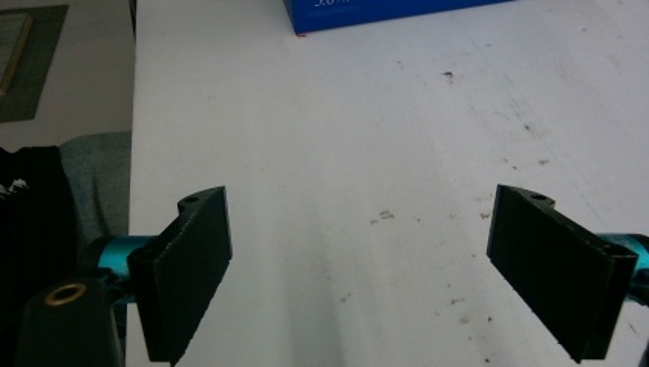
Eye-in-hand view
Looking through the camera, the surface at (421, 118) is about 10.1 inches away.
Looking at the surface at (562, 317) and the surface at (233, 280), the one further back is the surface at (233, 280).
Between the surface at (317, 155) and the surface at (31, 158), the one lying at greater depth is the surface at (31, 158).
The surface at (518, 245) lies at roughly 3.5 inches from the camera.
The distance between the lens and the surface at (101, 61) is 47.1 inches.
